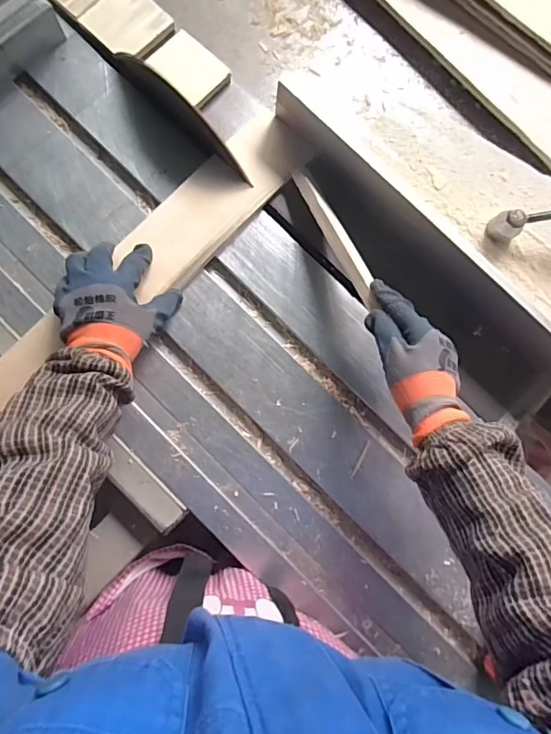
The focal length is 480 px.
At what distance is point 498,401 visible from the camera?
1.958 ft

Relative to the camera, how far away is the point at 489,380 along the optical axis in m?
0.597

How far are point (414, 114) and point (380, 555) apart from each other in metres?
0.529

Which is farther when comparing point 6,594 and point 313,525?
point 313,525

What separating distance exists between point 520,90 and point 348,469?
533 millimetres

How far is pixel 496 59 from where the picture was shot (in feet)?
1.931

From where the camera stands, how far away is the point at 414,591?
581 millimetres

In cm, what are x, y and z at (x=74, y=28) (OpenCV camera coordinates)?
(-26.3, -44.3, 58.4)

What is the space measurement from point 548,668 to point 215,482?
0.341 m

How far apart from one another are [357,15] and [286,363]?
488 millimetres

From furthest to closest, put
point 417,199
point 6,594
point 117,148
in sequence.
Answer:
point 117,148 > point 417,199 > point 6,594

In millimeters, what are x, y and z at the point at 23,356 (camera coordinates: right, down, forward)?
(-291, -14, 550)

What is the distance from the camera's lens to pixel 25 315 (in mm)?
554

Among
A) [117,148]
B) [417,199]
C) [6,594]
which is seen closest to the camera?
[6,594]

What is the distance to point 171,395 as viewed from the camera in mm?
558

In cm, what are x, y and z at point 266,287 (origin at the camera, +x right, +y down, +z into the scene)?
(-1.2, -9.8, 57.4)

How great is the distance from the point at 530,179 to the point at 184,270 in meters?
0.432

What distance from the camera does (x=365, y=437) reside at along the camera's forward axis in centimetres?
57.0

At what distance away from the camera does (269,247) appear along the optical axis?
22.88 inches

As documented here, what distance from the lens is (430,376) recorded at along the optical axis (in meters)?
0.449

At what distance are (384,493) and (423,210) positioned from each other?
328 millimetres

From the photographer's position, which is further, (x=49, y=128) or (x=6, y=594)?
(x=49, y=128)

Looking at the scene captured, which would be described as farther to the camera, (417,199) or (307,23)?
(307,23)
